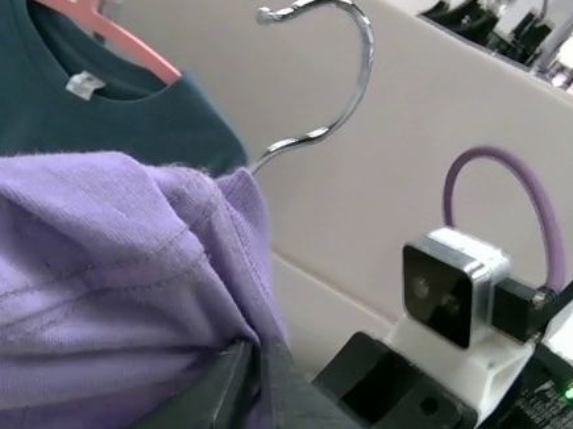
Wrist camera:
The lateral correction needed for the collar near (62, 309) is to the left.
